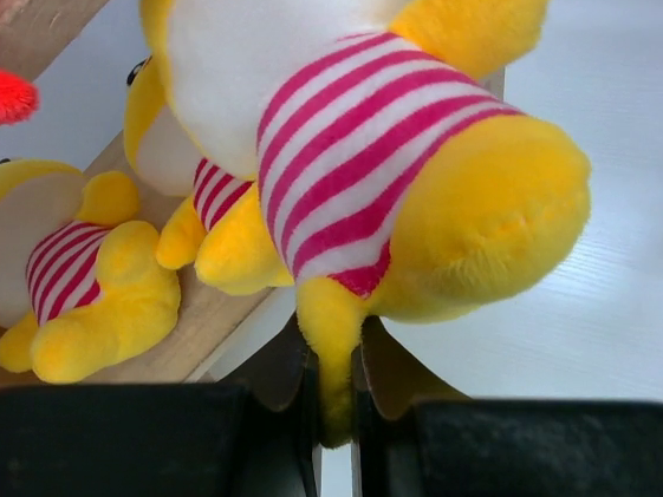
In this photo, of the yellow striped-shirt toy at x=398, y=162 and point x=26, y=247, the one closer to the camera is the yellow striped-shirt toy at x=398, y=162.
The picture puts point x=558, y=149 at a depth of 3.6 in.
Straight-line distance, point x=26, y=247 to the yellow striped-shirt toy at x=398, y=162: 11.0 in.
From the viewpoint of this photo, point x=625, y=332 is 16.4 in away.
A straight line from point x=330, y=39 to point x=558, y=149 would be 2.6 in long.
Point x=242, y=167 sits 6.3 in from the camera.
